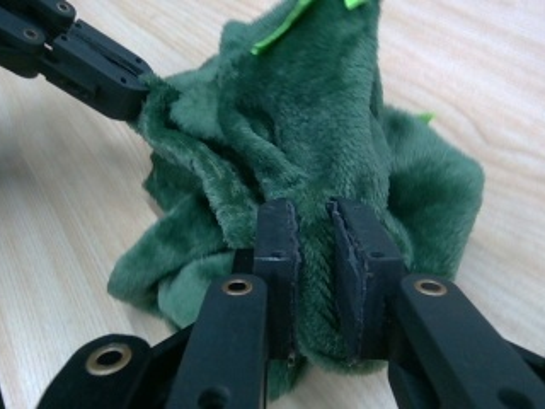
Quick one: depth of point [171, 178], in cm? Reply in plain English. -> Seen from the camera, point [171, 178] lies at a depth of 17.8 centimeters.
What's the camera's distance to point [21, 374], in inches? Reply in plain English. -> The camera is separated from point [21, 374] by 6.5 inches.
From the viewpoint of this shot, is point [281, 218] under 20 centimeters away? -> yep
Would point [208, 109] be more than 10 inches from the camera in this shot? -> nope
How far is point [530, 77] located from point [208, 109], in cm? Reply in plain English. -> Between point [530, 77] and point [208, 109], the distance is 18.8 centimeters.
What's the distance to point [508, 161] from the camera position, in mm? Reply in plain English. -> The depth of point [508, 161] is 179 millimeters.
